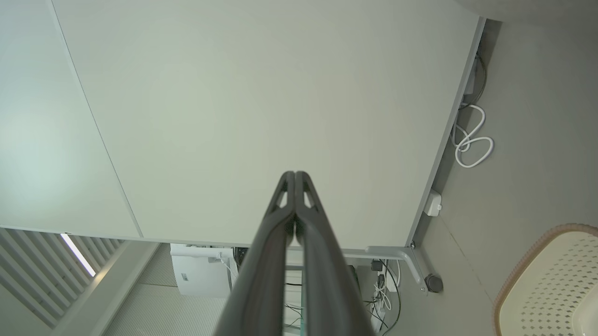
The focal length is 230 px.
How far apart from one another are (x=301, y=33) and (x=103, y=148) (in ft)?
2.520

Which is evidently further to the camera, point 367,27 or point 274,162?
point 274,162

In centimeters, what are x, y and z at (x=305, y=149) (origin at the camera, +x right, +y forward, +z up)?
(2.6, 76.1, 5.7)

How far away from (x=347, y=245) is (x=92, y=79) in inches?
42.63

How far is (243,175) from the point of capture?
821 mm

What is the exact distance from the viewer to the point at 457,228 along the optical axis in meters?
0.755

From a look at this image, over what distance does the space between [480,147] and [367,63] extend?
1.375 feet

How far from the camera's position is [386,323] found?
4.416 ft

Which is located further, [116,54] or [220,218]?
[220,218]

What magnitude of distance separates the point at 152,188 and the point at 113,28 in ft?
1.773

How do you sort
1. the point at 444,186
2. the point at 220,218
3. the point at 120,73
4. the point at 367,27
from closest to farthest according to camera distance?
the point at 367,27 → the point at 120,73 → the point at 444,186 → the point at 220,218

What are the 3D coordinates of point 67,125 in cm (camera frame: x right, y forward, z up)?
(-78.0, 73.7, 13.7)

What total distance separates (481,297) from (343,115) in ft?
2.187

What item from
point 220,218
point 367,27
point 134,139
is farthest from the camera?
point 220,218

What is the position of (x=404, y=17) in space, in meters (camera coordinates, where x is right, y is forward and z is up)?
(0.272, 0.565, 0.380)

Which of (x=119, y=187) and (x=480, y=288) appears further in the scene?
(x=119, y=187)

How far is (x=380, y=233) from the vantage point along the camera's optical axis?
944 millimetres

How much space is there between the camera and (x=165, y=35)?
1.979 ft

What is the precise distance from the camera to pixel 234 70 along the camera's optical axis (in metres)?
0.645

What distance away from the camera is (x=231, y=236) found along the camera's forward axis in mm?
982

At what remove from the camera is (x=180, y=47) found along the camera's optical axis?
618 mm

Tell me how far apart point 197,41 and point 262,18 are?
189 mm

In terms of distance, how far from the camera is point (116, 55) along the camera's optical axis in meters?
0.628
